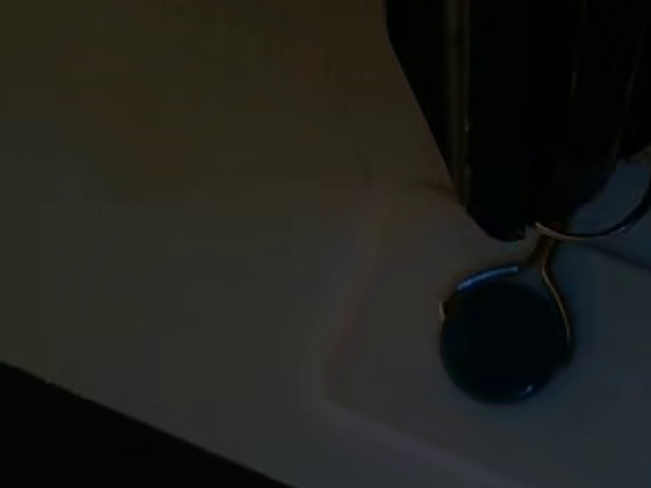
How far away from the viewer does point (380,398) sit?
It's about 5.8 in away.
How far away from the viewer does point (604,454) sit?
It's about 5.3 in away.
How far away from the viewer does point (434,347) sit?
It's about 5.7 in away.
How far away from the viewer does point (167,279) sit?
It's about 6.5 in away.
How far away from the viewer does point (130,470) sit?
It's about 6.6 in away.
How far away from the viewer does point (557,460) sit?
It's about 5.4 in away.
